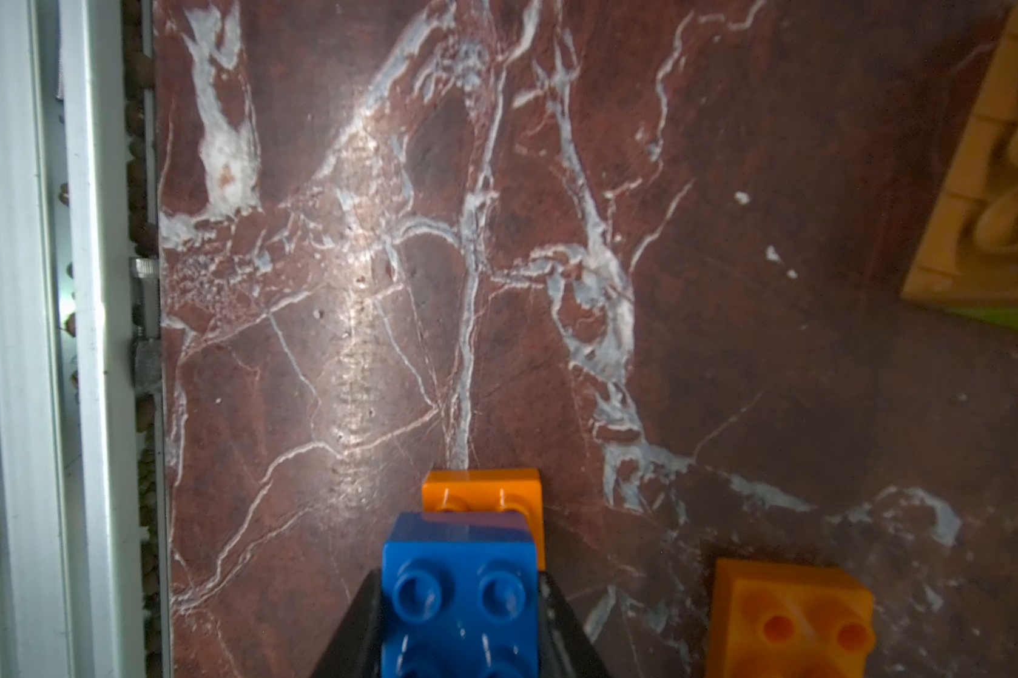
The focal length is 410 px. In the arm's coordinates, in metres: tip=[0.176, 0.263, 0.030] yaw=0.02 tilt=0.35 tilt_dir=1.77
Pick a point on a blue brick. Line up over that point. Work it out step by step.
Blue brick: pixel (461, 604)
Going straight down, the gripper lands at: (458, 591)
Offset right in the picture: about 0.001 m
Offset up in the picture: about 0.006 m (as if seen from straight overhead; perspective puts the point's pixel below the landing spot)
Picture right, in the arm's axes = (cos(yaw), sin(yaw)) = (cos(0.02), sin(0.02)) = (1.000, 0.020)
Picture up, in the arm's axes = (-sin(yaw), cos(yaw)) = (-0.020, 1.000)
Move = offset right * picture right + offset up * picture up = 0.001 * (1.000, 0.020) + 0.006 * (-0.020, 1.000) = (0.001, 0.006) m
New position = tip + move = (0.176, 0.263) + (0.001, 0.006) = (0.177, 0.269) m
Distance to move = sqrt(0.001^2 + 0.006^2) = 0.006 m
Lined up to begin with (within 0.02 m)? 0.006 < 0.02, so yes
